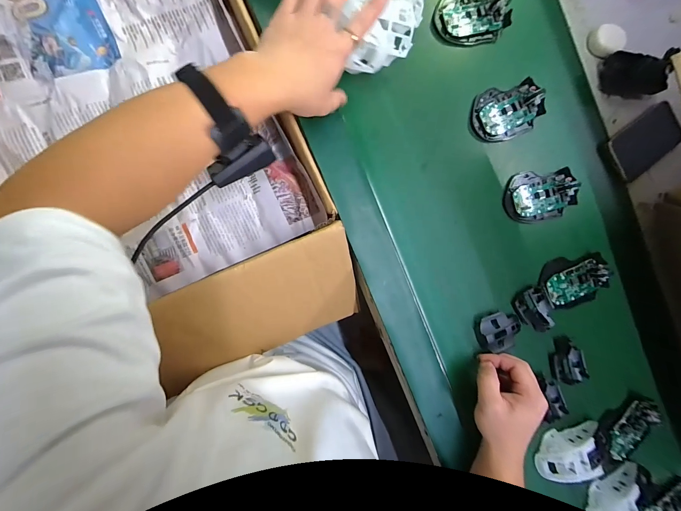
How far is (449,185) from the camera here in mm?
425

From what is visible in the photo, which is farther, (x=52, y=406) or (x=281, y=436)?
(x=281, y=436)

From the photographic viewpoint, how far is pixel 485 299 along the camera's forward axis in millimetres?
429

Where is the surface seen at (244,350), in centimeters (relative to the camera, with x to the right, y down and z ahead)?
(-13.7, 13.5, 43.3)

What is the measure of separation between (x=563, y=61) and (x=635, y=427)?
559 millimetres

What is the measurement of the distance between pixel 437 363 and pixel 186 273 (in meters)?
0.35

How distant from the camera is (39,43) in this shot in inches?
13.98

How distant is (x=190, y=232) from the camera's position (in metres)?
0.38

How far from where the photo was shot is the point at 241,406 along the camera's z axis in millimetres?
266

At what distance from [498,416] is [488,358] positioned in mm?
72

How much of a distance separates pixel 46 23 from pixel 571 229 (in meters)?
0.73

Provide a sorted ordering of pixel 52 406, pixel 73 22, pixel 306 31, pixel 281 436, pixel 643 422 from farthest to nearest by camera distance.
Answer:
pixel 643 422 → pixel 73 22 → pixel 306 31 → pixel 281 436 → pixel 52 406

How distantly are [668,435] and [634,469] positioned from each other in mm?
91

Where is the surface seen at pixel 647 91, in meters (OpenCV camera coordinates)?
(0.496, -0.265, 0.494)

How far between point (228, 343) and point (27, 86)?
1.263 ft

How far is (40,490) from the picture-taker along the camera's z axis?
12.6 centimetres

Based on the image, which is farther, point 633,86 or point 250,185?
point 633,86

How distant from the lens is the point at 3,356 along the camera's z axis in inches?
6.19

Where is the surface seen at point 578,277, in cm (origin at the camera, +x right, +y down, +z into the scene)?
(34.6, 3.2, 44.3)

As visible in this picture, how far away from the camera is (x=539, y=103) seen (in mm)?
433

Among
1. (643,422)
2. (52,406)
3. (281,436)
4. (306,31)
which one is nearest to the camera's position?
(52,406)

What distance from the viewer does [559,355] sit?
44.0 cm

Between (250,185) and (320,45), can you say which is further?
(250,185)
